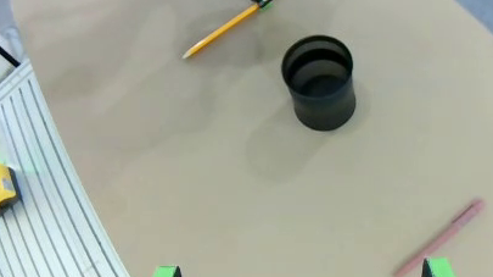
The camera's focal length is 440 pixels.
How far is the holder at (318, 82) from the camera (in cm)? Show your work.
Real size ≈ 11.9 cm
Edges: (314, 35), (322, 130)
Size in the image = sqrt((322 - 314)^2 + (130 - 35)^2) = 95 px
Distance = focal length * real size / size in the image = 440 * 11.9 / 95 = 55.1 cm
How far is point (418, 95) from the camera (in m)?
0.57
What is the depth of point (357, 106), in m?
0.57
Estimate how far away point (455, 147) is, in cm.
53.5
